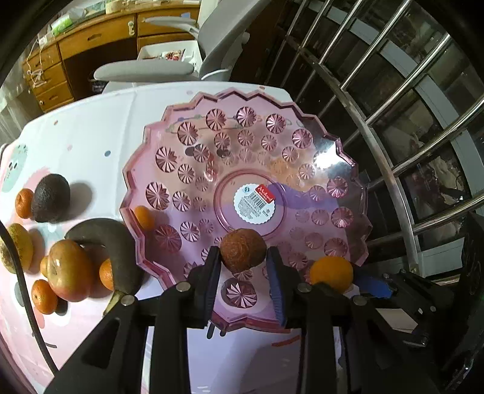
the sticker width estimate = 5.4 cm.
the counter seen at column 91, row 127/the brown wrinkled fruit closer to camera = The brown wrinkled fruit.
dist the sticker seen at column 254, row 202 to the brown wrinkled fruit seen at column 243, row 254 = 13.3 cm.
